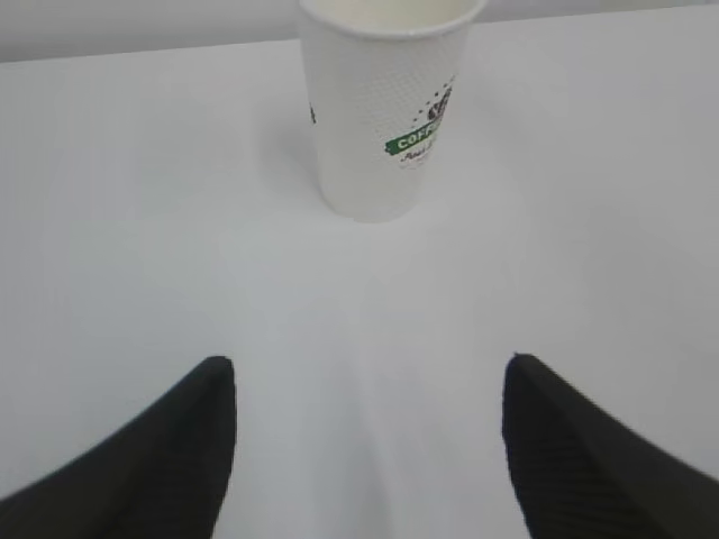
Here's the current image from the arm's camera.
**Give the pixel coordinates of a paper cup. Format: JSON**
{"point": [384, 112]}

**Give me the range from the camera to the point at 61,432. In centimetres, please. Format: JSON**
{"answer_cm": 22.1}

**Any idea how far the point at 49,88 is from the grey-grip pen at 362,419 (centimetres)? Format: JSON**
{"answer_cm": null}

